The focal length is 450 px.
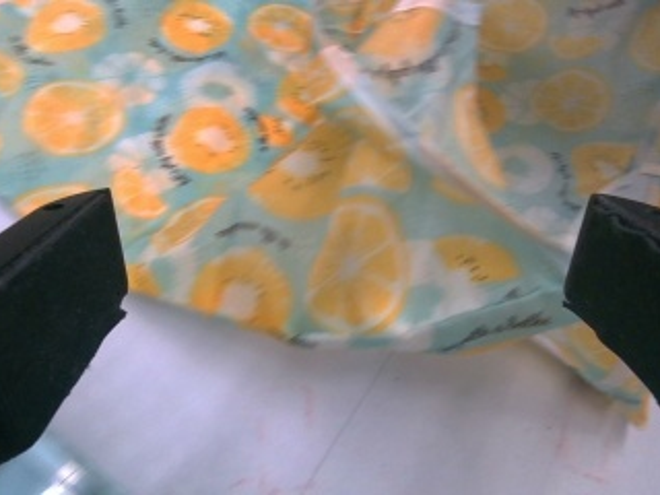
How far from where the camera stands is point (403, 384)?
221 mm

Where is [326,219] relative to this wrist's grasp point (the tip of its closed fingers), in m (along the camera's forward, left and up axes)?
(0.070, 0.002, 0.006)

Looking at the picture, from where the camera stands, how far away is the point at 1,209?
0.219m

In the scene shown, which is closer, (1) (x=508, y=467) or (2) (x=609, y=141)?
(1) (x=508, y=467)

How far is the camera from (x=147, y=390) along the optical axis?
0.197 metres

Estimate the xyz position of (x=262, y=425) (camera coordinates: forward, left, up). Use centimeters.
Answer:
(20.0, 3.0, -8.0)

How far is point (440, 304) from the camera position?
159 mm

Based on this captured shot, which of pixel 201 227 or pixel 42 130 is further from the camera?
pixel 42 130

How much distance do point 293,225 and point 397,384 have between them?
9.7 centimetres

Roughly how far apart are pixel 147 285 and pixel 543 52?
307mm

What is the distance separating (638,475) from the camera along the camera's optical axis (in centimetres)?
22.6

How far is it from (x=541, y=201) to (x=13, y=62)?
329mm

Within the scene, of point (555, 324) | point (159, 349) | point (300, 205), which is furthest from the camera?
point (159, 349)

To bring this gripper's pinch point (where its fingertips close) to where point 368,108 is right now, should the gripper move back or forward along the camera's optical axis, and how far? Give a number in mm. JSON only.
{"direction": "forward", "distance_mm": 49}

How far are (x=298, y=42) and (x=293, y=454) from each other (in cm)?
26.0

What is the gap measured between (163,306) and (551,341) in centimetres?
20.3

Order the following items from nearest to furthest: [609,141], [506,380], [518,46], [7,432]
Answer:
[7,432], [506,380], [609,141], [518,46]

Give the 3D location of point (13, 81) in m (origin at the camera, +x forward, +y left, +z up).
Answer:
(0.247, 0.180, 0.094)

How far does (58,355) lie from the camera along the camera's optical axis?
6.7 cm

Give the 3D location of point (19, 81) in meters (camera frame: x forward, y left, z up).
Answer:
(0.248, 0.177, 0.095)

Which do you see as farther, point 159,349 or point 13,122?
point 13,122

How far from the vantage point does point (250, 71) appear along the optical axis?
0.946ft

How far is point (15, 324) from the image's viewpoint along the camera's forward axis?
5.9cm

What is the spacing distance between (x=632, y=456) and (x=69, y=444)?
26.7cm

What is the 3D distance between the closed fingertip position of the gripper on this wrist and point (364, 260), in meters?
0.062

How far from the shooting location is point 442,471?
0.207 metres

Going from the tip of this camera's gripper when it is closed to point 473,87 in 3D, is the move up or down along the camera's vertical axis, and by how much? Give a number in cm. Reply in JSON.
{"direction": "up", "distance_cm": 5.7}
